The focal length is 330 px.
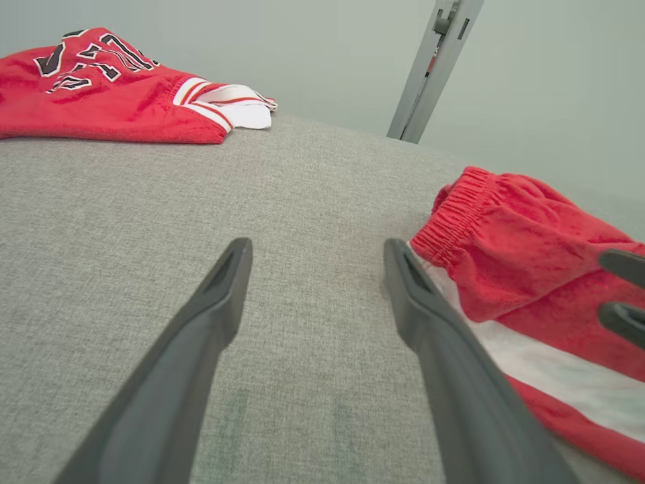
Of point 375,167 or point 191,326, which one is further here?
point 375,167

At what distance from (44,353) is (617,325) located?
231 millimetres

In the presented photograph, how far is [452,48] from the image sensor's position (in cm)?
60.8

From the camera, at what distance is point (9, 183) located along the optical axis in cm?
20.6

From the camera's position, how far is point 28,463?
0.117 m

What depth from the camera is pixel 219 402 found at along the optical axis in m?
0.147

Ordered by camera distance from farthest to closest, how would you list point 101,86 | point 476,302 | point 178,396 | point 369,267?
point 101,86, point 369,267, point 476,302, point 178,396

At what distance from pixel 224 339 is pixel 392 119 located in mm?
701

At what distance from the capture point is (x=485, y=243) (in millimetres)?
164

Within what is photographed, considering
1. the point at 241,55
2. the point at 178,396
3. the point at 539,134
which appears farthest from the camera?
the point at 539,134

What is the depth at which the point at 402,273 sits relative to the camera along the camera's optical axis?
0.087m

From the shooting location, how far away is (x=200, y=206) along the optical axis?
228 millimetres

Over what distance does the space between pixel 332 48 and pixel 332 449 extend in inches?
25.50

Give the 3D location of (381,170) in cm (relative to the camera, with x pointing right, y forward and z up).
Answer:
(5.9, 32.6, 7.2)

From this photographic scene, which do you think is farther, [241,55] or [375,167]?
[241,55]

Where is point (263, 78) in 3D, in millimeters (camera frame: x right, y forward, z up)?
(-117, 639, 328)

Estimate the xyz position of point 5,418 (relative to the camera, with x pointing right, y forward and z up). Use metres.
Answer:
(-0.130, 0.123, -0.073)

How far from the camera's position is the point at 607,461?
16.5cm

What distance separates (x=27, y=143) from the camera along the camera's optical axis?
243 millimetres

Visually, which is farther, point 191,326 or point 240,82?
point 240,82

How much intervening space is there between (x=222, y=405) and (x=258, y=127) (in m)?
0.272

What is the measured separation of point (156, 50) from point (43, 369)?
0.663 m

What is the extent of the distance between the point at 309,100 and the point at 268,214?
20.09 inches
